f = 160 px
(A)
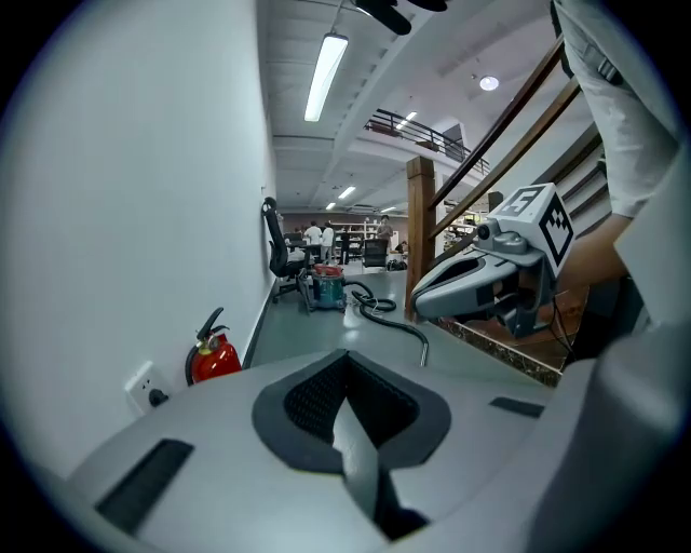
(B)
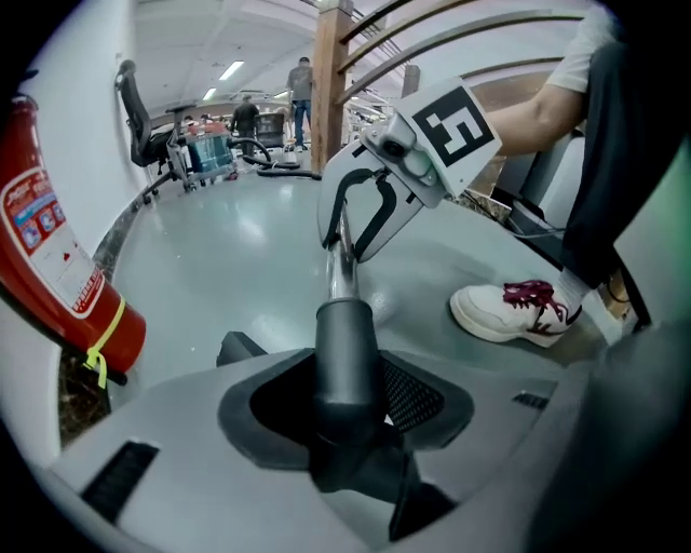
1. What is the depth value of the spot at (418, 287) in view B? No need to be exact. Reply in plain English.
That's 0.3 m.
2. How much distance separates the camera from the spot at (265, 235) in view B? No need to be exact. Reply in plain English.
I'd say 0.4 m.
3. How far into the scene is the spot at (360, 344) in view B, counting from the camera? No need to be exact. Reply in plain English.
The depth is 0.1 m.
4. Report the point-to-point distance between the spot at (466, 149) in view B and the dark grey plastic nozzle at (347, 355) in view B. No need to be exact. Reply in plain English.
~0.2 m
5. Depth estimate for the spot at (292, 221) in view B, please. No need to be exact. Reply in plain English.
Roughly 0.5 m from the viewpoint.
